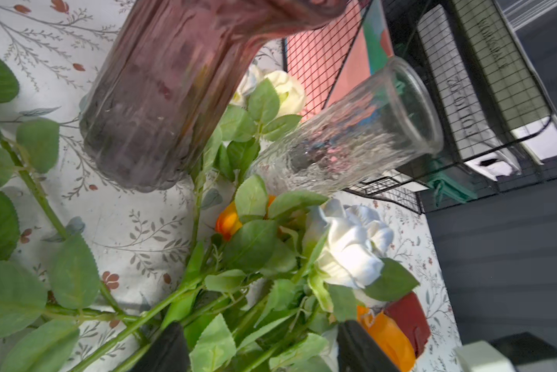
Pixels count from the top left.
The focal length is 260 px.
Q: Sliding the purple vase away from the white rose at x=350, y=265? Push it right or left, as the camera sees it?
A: left
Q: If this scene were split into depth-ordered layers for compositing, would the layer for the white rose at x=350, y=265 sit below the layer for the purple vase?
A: yes
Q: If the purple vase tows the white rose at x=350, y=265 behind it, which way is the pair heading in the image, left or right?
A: left
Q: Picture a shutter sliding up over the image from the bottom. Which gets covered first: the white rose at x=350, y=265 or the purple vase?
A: the white rose
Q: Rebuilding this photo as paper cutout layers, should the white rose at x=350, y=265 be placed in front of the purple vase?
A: no
